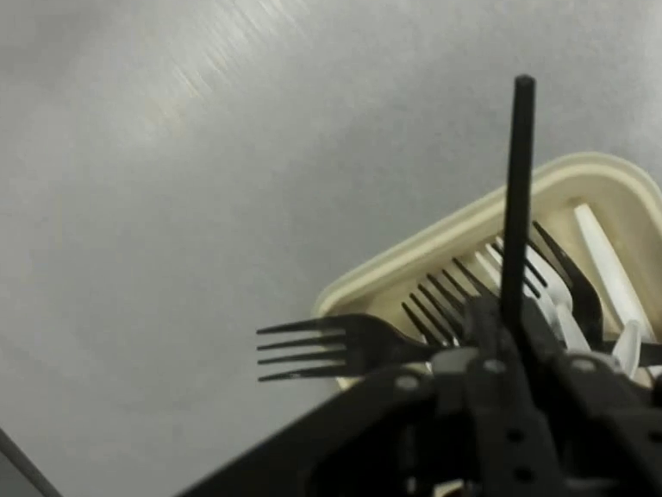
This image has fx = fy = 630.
The real-world distance between the spot at 14,109 and the spot at 140,187 is approximately 8.2 centimeters.
When the spot at 140,187 and the white fork at 547,277 are compared by camera distance, the farther is the spot at 140,187.
Between the spot at 550,34 and the spot at 1,160, the one closer to the camera is the spot at 550,34.
